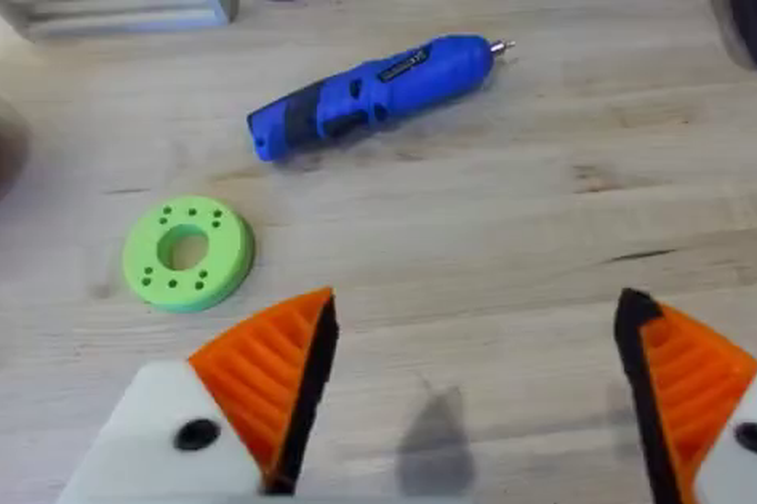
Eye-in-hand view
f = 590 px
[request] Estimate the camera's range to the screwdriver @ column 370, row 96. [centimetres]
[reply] 45.3 cm
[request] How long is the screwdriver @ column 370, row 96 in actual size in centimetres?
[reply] 22.1 cm
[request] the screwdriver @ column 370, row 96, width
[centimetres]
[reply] 4.9 cm
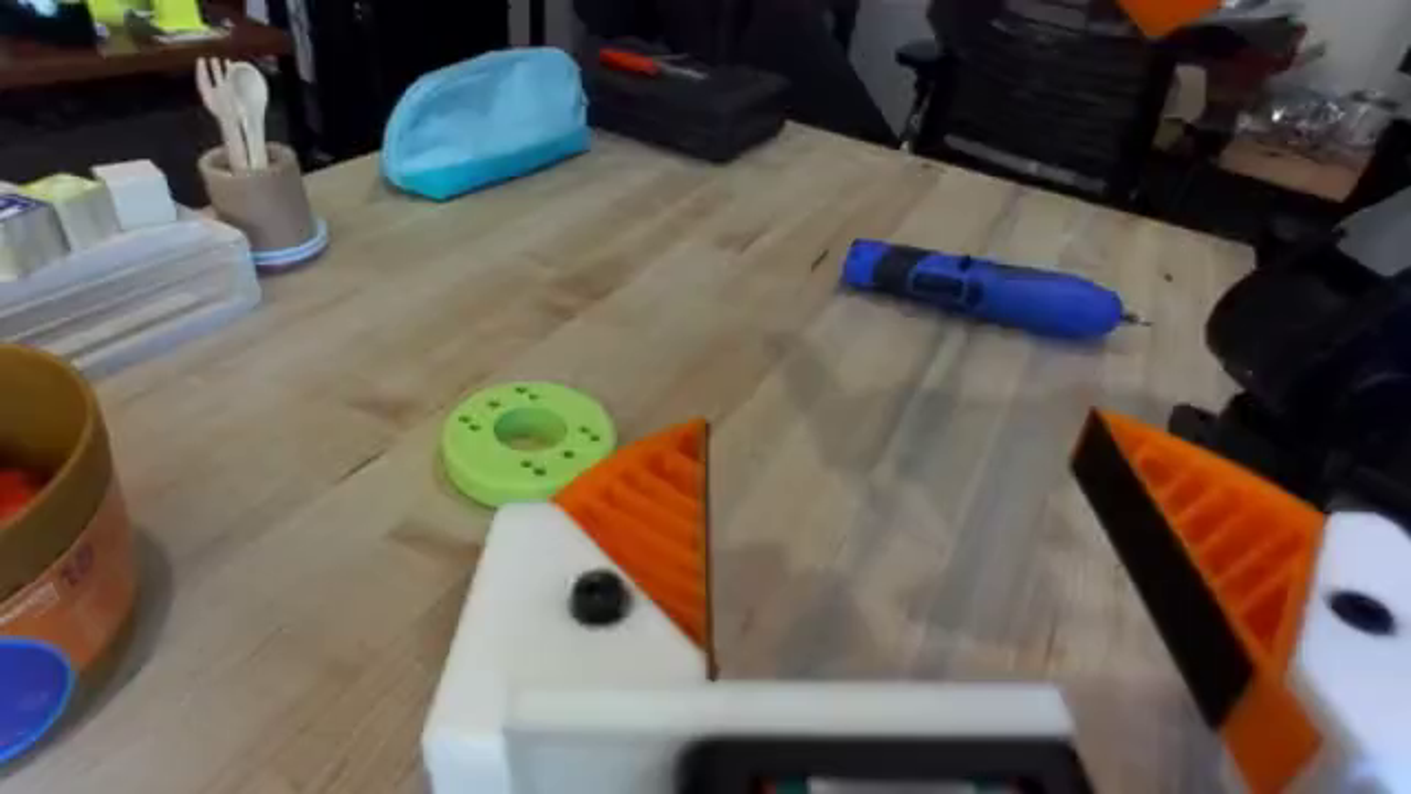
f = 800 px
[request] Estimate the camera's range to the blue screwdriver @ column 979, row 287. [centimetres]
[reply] 59.3 cm
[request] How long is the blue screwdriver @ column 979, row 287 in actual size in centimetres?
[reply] 23.7 cm
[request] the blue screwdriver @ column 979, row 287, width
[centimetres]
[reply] 4.5 cm
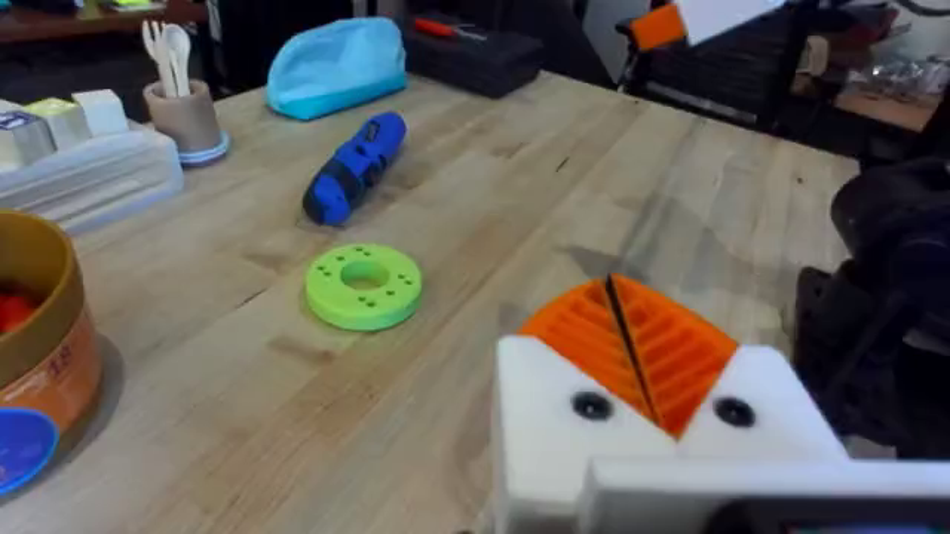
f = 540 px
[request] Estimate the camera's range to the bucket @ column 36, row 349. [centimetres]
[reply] 24.6 cm
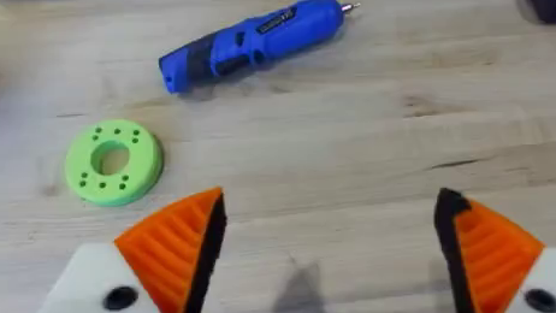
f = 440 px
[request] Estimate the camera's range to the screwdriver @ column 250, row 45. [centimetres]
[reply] 45.3 cm
